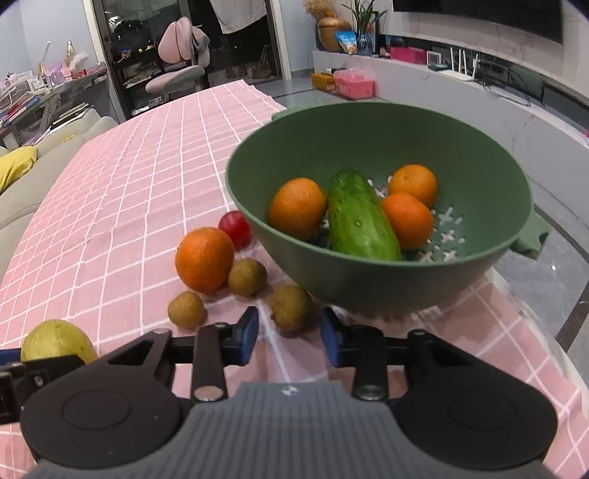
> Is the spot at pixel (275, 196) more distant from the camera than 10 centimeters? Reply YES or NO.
YES.
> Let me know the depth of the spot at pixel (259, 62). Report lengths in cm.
317.0 centimeters.
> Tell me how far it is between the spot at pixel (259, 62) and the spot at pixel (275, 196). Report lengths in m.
3.926 meters.
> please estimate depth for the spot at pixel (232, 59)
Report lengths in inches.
122.1 inches.
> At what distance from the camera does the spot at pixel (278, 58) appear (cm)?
250.0 centimeters.
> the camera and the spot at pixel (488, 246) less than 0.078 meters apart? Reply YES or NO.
NO.
